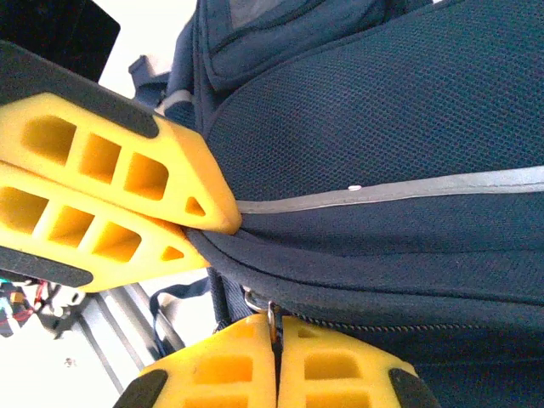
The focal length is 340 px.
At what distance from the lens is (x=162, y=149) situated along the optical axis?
0.285 ft

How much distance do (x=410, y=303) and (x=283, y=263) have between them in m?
0.032

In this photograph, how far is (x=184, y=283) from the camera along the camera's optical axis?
0.956ft

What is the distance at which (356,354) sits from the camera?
0.228 ft

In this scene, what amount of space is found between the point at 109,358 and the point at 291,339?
0.986ft

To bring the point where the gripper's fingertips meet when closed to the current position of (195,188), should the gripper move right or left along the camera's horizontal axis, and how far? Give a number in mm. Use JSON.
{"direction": "left", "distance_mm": 22}

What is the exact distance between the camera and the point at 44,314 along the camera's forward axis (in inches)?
13.84

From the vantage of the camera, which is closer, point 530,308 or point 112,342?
point 530,308

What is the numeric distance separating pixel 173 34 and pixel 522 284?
408 mm

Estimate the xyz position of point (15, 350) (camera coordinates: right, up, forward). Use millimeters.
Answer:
(-282, -157, 363)

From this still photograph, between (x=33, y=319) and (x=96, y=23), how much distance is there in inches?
14.30

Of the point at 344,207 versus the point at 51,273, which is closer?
the point at 51,273

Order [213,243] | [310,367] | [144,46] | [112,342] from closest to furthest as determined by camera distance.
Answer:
[310,367], [213,243], [112,342], [144,46]

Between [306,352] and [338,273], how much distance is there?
0.072 feet

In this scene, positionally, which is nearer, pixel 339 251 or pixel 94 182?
pixel 94 182

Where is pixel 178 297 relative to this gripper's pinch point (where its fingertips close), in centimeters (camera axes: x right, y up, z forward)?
(-8.3, -4.3, 19.7)

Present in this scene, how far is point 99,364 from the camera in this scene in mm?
311

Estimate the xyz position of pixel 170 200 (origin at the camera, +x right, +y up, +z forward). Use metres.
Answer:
(-0.028, 0.002, 0.091)

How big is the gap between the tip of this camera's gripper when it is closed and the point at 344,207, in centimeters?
4.7

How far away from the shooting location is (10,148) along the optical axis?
0.257 ft

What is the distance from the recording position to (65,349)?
13.09 inches

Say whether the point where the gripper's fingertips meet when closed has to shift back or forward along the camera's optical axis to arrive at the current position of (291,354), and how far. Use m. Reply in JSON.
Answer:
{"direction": "back", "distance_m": 0.024}

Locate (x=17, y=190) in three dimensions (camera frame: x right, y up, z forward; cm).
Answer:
(-6.6, 0.4, 8.5)

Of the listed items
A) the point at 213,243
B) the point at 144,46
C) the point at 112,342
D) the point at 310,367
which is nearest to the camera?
the point at 310,367

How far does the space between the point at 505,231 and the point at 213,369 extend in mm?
87

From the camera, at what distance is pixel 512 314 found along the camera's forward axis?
0.237ft

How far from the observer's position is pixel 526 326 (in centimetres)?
7.2
